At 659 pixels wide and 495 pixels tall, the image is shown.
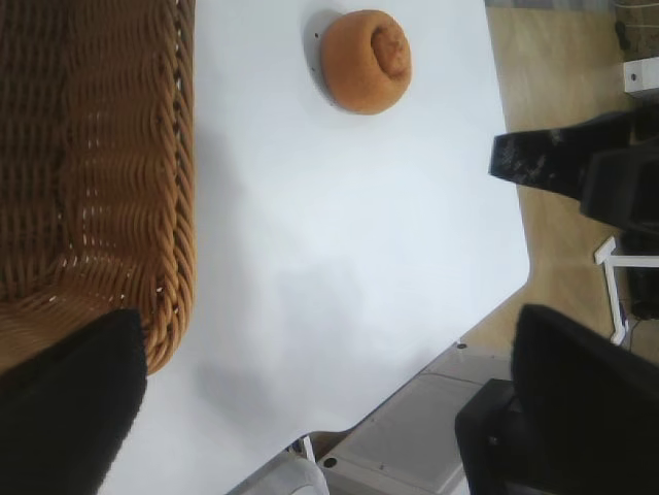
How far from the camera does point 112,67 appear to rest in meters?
0.257

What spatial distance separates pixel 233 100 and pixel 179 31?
0.426 feet

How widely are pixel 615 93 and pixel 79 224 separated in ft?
11.464

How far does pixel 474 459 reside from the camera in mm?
518

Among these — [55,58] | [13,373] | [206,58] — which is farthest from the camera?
[206,58]

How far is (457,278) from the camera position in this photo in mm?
567

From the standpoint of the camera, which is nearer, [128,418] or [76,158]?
[128,418]

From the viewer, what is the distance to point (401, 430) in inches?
54.24

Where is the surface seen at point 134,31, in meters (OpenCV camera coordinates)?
(-0.094, -0.094, 0.249)

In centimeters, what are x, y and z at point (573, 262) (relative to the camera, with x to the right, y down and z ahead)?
(122.4, 14.8, 276.1)

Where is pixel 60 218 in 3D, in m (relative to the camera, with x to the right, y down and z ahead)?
(-0.139, -0.008, 0.270)

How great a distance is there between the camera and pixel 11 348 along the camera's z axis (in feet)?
0.697

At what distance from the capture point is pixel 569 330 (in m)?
0.104

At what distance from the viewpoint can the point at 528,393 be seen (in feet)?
0.387

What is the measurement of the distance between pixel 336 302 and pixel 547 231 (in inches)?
92.34

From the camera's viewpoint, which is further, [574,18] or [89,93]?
[574,18]

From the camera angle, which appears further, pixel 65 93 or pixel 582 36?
pixel 582 36

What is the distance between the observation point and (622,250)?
328.2cm

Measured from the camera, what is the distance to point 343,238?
17.51 inches

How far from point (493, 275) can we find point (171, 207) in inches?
18.52

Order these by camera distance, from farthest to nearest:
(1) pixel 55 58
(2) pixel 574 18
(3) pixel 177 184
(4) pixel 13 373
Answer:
(2) pixel 574 18 → (1) pixel 55 58 → (3) pixel 177 184 → (4) pixel 13 373

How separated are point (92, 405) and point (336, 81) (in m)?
0.362

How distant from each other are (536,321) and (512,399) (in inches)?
18.80
